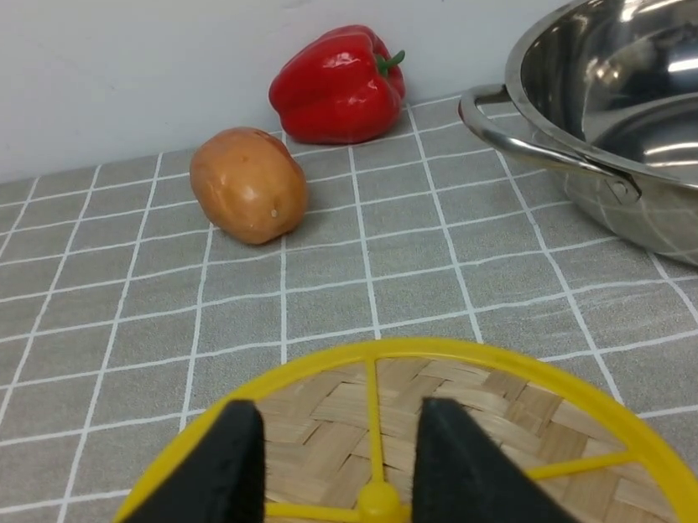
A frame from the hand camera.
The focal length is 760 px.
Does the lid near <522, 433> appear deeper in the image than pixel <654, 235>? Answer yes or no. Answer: No.
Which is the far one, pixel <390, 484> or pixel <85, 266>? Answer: In this photo, of pixel <390, 484> and pixel <85, 266>, the more distant one is pixel <85, 266>.
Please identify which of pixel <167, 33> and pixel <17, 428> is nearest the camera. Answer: Looking at pixel <167, 33> and pixel <17, 428>, what sits nearer the lens is pixel <17, 428>.
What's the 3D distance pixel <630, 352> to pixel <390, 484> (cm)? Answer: The 3D distance between pixel <630, 352> and pixel <390, 484> comes to 12.0 centimeters.
